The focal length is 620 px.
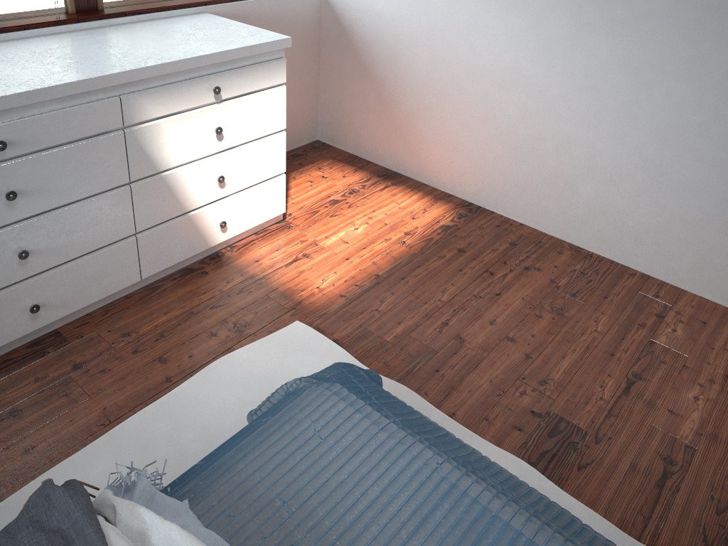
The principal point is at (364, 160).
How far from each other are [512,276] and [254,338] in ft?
3.66

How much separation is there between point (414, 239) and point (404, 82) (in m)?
0.87

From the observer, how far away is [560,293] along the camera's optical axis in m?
2.54

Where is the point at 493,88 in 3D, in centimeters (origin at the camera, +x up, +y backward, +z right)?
(34, -293, 61)

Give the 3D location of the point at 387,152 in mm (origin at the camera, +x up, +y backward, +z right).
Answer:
(45, -3491, 130)

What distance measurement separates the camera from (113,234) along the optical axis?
220 centimetres

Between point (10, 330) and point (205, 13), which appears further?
point (205, 13)

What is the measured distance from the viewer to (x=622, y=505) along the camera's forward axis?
169 centimetres

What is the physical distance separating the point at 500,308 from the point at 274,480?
1306 mm

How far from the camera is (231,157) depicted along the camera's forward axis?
252cm

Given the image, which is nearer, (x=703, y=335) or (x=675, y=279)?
(x=703, y=335)

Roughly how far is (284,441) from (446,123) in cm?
201

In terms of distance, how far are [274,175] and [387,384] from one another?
110 cm

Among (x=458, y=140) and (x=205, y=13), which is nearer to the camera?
(x=205, y=13)

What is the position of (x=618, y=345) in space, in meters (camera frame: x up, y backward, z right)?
(-0.68, -2.27, 0.93)

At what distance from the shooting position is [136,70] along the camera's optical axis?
81.5 inches

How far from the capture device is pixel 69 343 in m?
2.12

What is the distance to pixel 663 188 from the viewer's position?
2.55 m

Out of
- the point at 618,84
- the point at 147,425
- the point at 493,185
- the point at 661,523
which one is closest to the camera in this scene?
the point at 661,523

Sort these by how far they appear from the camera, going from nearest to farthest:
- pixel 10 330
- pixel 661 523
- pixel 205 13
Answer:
pixel 661 523 < pixel 10 330 < pixel 205 13

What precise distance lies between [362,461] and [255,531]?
0.28 m

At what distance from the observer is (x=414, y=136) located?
333 centimetres

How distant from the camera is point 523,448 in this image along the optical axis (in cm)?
183
